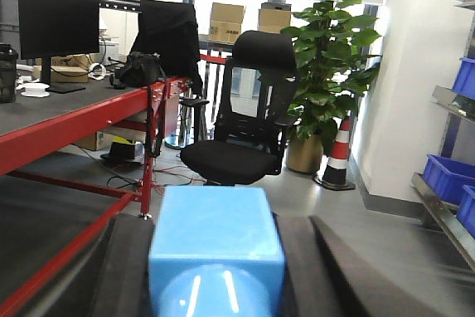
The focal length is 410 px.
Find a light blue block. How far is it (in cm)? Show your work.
Location: (217, 236)
Opposite edges: (148, 267), (284, 267)
Size in the image = 284 - 148 = 136 px
Physical size ≈ 2.8 cm
Distance = focal length × physical size / size in the image = 410 × 2.8 / 136 = 8.4 cm
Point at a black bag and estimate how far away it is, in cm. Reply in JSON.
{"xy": [140, 70], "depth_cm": 208.1}
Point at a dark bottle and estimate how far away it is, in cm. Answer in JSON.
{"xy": [4, 72], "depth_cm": 140.7}
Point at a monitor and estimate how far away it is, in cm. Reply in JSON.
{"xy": [57, 16], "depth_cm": 185.3}
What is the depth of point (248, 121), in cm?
270.0
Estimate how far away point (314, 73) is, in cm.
318.9
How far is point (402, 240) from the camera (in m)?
2.59
